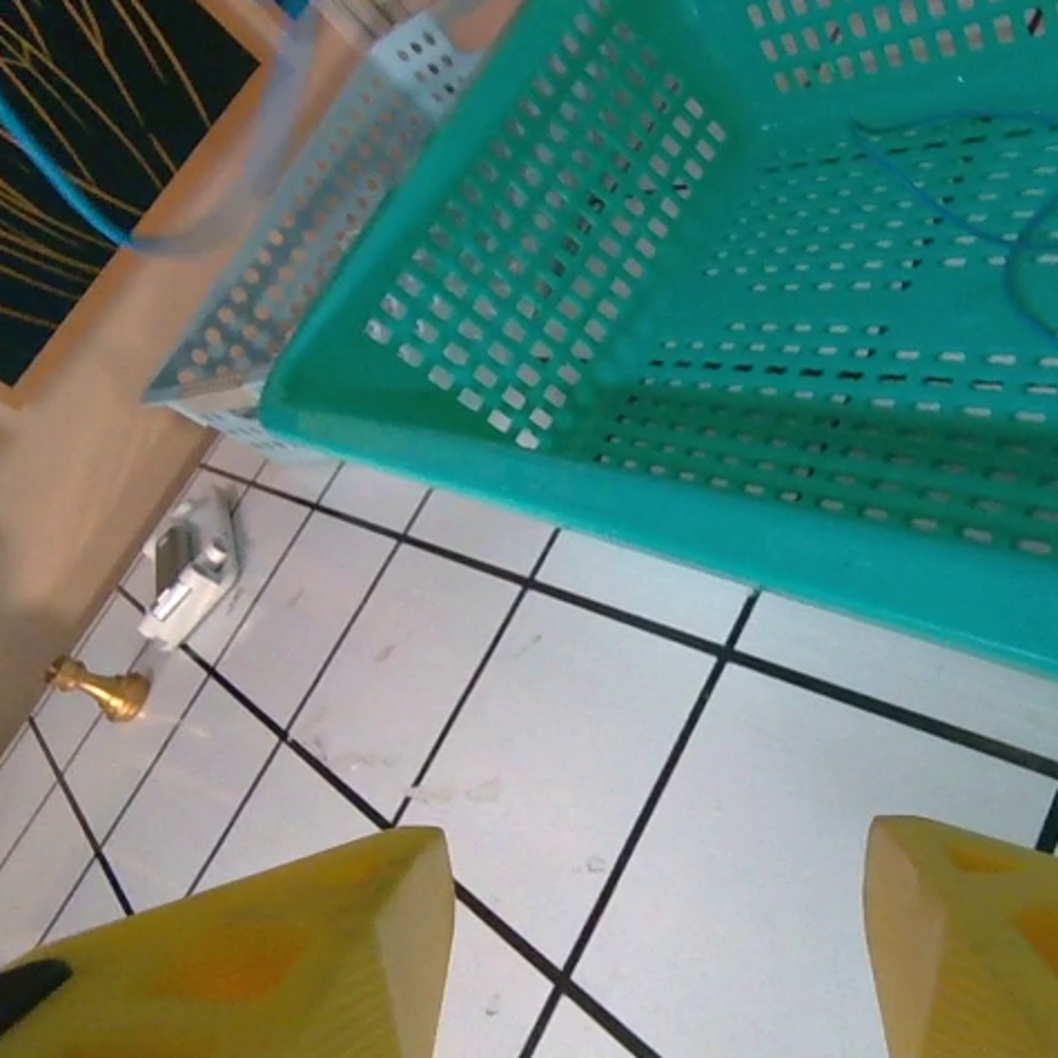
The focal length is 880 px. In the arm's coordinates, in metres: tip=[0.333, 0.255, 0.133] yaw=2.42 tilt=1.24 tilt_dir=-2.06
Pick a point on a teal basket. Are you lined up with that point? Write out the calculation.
Teal basket: at (642, 312)
Where the gripper would land if it went straight down: (1010, 1053)
Gap right in the picture ≈ -0.066 m
Gap up in the picture ≈ 0.270 m
Picture right, in the arm's axes = (cos(yaw), sin(yaw)) = (cos(2.42), sin(2.42)) = (-0.751, 0.661)
Picture up, in the arm's axes = (-sin(yaw), cos(yaw)) = (-0.661, -0.751)
Move = gap right × picture right + gap up × picture up = -0.066 × (-0.751, 0.661) + 0.270 × (-0.661, -0.751) = (-0.129, -0.246) m
Goal = tip + move = (0.333, 0.255) + (-0.129, -0.246) = (0.204, 0.009) m
Distance to move = √((-0.129)² + (-0.246)²) = 0.278 m
Lined up (within 0.02 m)? 0.278 ≥ 0.02, so no
